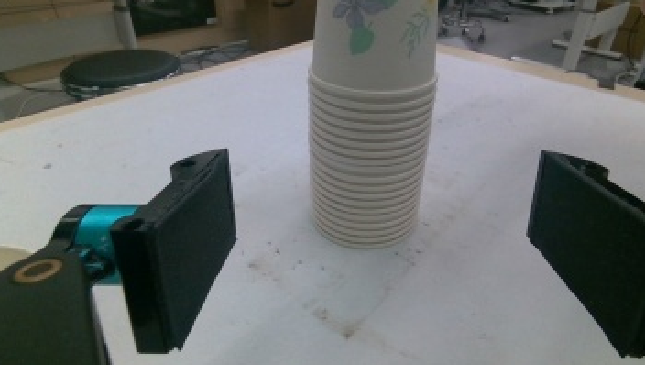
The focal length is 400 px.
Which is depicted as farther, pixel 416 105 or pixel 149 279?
pixel 416 105

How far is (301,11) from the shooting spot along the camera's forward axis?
8.490ft

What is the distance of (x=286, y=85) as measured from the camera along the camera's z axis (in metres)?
0.473

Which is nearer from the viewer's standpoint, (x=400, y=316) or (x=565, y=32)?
(x=400, y=316)

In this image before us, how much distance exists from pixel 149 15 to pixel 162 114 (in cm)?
242.8

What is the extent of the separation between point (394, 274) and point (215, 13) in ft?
9.466

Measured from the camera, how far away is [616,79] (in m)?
2.306

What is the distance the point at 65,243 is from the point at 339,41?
5.88 inches

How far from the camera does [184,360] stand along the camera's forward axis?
188 millimetres

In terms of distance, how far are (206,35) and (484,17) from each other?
2.571m

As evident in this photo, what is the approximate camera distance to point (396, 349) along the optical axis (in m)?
0.190

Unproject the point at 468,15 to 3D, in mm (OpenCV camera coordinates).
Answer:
(1358, -1555, 3570)

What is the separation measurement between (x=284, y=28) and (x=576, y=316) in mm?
2639

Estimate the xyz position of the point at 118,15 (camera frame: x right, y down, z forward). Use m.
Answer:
(-0.882, -0.723, 1.743)

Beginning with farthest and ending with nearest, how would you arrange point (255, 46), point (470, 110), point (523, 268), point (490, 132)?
point (255, 46) > point (470, 110) > point (490, 132) > point (523, 268)

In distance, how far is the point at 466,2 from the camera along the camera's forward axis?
3.536 meters

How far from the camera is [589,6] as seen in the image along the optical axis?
210.7 cm

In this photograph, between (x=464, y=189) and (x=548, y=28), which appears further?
(x=548, y=28)

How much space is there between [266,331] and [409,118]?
0.128 metres

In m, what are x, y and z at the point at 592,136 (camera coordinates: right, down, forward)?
(0.267, -0.045, 0.374)

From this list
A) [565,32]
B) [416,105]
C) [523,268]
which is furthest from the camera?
[565,32]

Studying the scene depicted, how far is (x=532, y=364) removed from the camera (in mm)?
182

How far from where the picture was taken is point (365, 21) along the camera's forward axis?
17.7 cm
